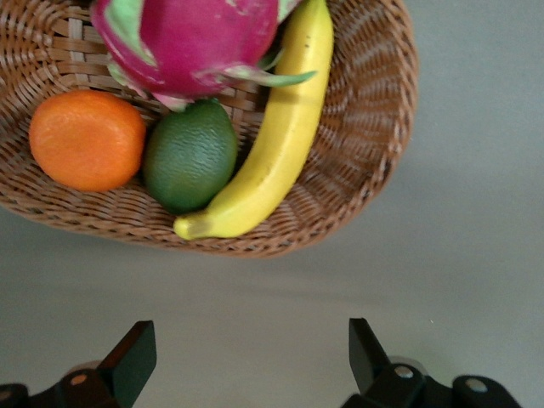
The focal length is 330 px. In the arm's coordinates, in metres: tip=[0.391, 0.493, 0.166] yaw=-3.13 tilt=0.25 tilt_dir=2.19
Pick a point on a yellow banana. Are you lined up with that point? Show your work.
Yellow banana: at (270, 169)
Going straight down, the gripper lands at: (240, 242)
Error right in the picture: about 0.025 m
Error up in the picture: about 0.057 m
Picture right, in the arm's axes = (cos(yaw), sin(yaw)) = (cos(-3.13), sin(-3.13)) = (-1.000, -0.012)
Picture up, in the arm's axes = (-sin(yaw), cos(yaw)) = (0.012, -1.000)
Move = error right * picture right + error up * picture up = 0.025 * (-1.000, -0.012) + 0.057 * (0.012, -1.000) = (-0.024, -0.057) m
Target = tip + move = (0.391, 0.493) + (-0.024, -0.057) = (0.367, 0.436) m
Distance to move = sqrt((-0.024)^2 + (-0.057)^2) = 0.062 m
Lined up (within 0.02 m)? 0.062 >= 0.02, so no
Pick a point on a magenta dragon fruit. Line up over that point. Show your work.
Magenta dragon fruit: at (178, 51)
Going straight down, the gripper lands at: (240, 242)
Error right in the picture: about -0.029 m
Error up in the picture: about 0.131 m
Picture right, in the arm's axes = (cos(yaw), sin(yaw)) = (cos(-3.13), sin(-3.13)) = (-1.000, -0.012)
Picture up, in the arm's axes = (-sin(yaw), cos(yaw)) = (0.012, -1.000)
Move = error right * picture right + error up * picture up = -0.029 * (-1.000, -0.012) + 0.131 * (0.012, -1.000) = (0.031, -0.131) m
Target = tip + move = (0.391, 0.493) + (0.031, -0.131) = (0.422, 0.362) m
Distance to move = sqrt(0.031^2 + (-0.131)^2) = 0.135 m
Lined up before moving (within 0.02 m)? 0.135 >= 0.02, so no
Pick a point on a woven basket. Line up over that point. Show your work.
Woven basket: at (53, 51)
Going straight down, the gripper lands at: (240, 242)
Error right in the picture: about -0.129 m
Error up in the picture: about 0.143 m
Picture right, in the arm's axes = (cos(yaw), sin(yaw)) = (cos(-3.13), sin(-3.13)) = (-1.000, -0.012)
Picture up, in the arm's axes = (-sin(yaw), cos(yaw)) = (0.012, -1.000)
Move = error right * picture right + error up * picture up = -0.129 * (-1.000, -0.012) + 0.143 * (0.012, -1.000) = (0.131, -0.141) m
Target = tip + move = (0.391, 0.493) + (0.131, -0.141) = (0.522, 0.352) m
Distance to move = sqrt(0.131^2 + (-0.141)^2) = 0.192 m
Lined up before moving (within 0.02 m)? 0.192 >= 0.02, so no
